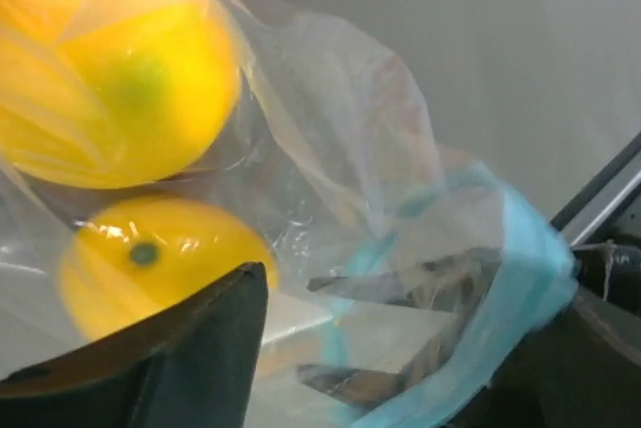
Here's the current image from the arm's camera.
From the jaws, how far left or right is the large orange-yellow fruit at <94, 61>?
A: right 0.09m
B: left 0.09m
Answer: B
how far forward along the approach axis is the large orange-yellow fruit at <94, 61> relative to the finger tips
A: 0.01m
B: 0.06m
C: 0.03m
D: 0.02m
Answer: B
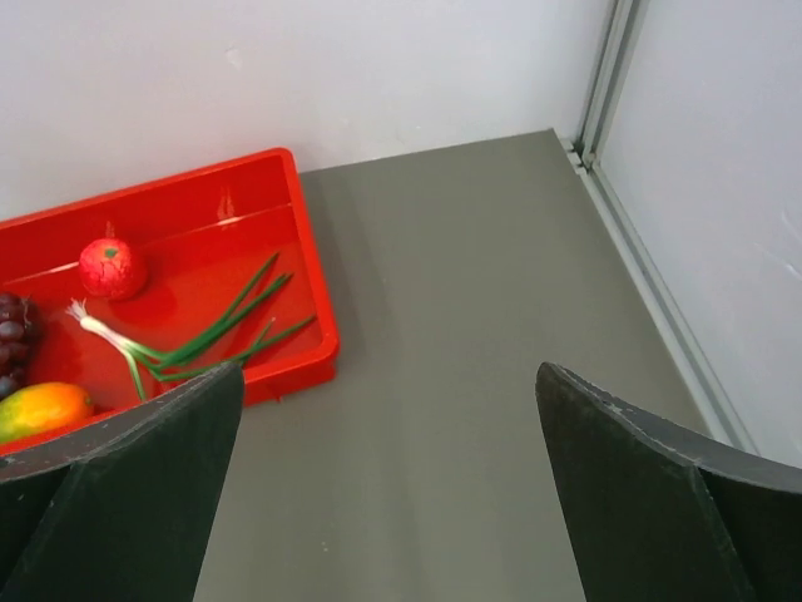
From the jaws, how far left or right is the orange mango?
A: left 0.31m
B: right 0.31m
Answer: A
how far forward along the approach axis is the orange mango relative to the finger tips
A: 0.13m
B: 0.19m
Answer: A
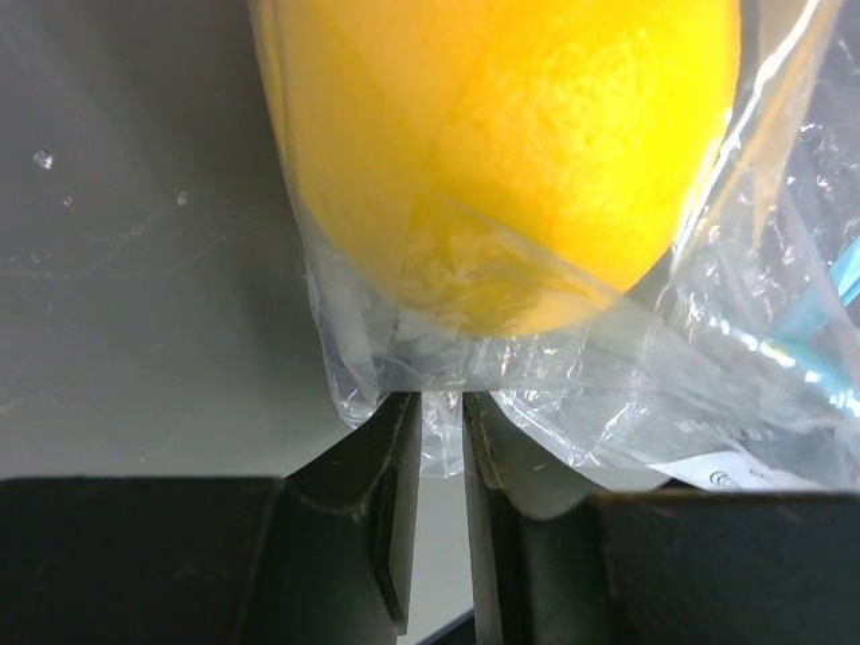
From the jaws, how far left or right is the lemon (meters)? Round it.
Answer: Right 0.01m
